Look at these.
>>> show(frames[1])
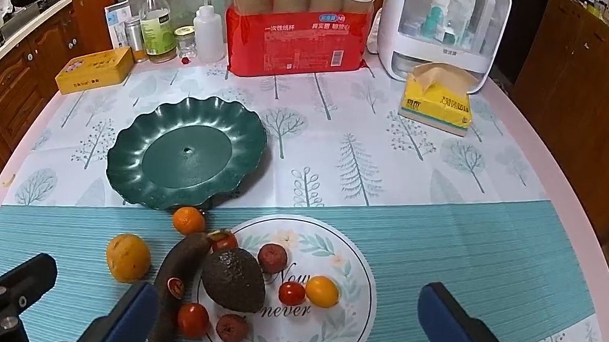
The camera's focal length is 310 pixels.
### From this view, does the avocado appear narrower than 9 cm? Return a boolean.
true

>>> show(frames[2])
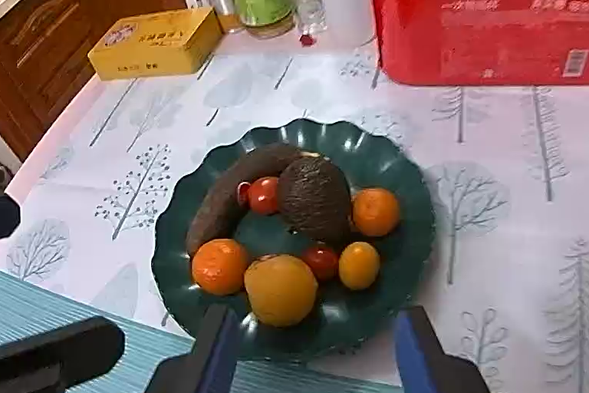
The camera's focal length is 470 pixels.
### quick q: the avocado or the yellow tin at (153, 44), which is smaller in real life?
the avocado

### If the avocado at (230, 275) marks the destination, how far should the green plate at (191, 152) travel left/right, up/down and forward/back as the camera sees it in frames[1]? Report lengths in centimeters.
right: 9.1 cm, down: 14.0 cm, back: 16.4 cm

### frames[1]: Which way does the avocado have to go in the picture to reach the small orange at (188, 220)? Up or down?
up

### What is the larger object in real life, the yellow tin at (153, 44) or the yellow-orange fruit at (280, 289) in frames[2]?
the yellow tin

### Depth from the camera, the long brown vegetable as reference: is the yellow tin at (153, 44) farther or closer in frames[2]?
farther

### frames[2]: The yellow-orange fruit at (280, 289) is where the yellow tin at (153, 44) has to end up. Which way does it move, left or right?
right

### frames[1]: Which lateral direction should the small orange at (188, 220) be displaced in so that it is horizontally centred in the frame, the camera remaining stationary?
right

